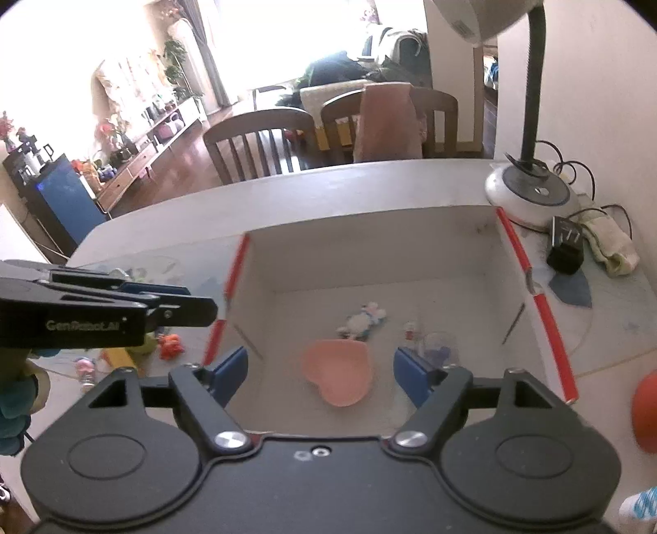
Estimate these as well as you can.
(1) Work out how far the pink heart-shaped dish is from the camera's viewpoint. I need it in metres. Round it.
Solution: 0.28
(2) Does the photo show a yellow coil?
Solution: No.
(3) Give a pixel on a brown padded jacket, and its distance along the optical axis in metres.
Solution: Not in this picture.
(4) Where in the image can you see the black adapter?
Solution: (567,247)
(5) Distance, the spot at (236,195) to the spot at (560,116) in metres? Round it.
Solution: 0.77
